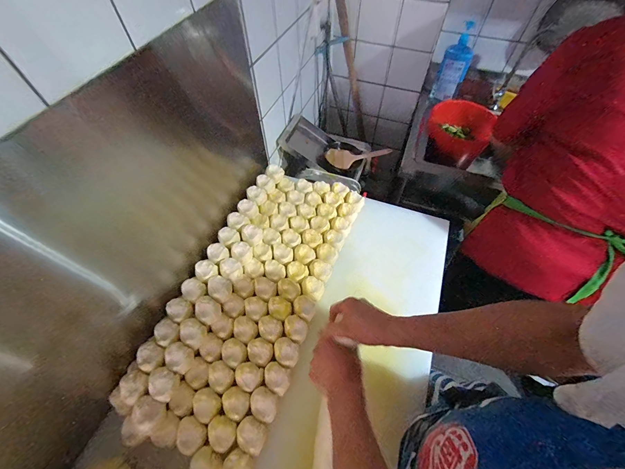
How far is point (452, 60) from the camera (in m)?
1.109
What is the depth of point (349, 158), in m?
0.996
